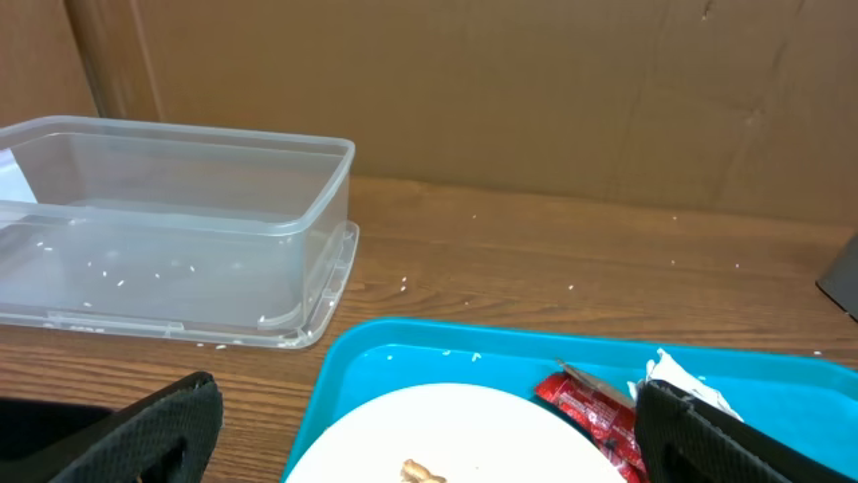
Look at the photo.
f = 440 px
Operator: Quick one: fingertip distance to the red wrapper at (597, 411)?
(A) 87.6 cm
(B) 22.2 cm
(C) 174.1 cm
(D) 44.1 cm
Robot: B
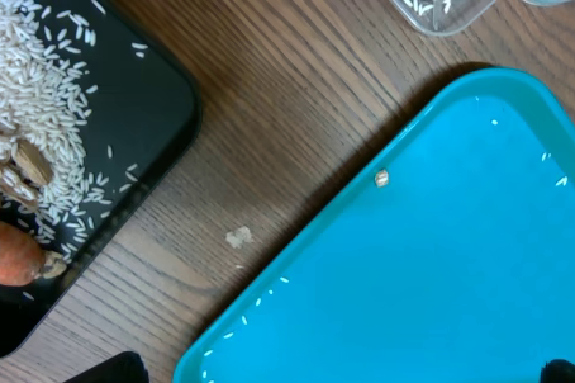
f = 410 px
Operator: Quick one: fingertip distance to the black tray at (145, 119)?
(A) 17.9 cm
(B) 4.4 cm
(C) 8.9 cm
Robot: A
